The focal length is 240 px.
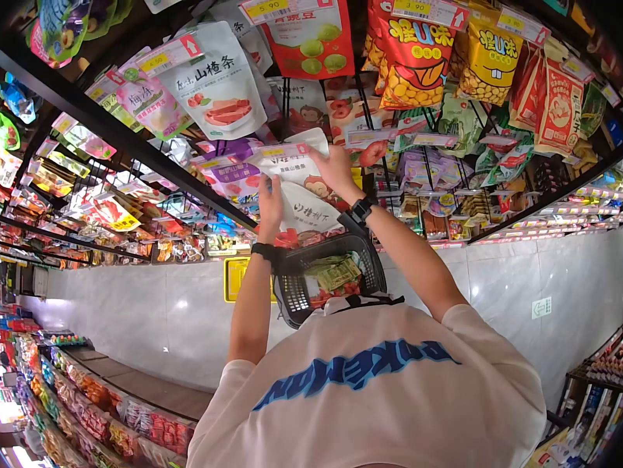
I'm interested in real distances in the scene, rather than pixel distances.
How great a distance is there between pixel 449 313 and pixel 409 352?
0.341 ft

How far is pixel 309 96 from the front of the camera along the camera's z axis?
61.1 cm

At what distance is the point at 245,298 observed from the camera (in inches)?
17.78

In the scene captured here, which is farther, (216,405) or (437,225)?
(437,225)

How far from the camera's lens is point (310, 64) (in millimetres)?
400

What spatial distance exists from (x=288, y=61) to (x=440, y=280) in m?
0.514

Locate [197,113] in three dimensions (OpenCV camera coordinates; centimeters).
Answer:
(-20.0, -21.7, 35.3)

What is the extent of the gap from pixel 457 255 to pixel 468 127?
1261 millimetres

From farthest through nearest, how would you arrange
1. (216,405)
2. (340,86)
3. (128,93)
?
(340,86) > (128,93) > (216,405)

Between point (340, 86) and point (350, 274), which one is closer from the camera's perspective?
point (340, 86)

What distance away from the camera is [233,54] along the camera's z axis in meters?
0.277

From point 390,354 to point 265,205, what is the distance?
412mm

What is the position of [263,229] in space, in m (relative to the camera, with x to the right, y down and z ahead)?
(-0.107, -0.010, 0.531)

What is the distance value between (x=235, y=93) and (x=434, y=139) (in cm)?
39.6

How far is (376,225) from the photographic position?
43.8 cm

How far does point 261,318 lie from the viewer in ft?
1.454

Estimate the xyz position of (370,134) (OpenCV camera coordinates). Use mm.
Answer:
(118, -199, 442)

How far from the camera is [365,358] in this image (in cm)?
27.3

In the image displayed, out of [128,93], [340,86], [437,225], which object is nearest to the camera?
[128,93]

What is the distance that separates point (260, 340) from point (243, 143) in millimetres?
438

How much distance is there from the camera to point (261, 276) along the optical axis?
0.487m

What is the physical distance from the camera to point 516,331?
1.177 meters
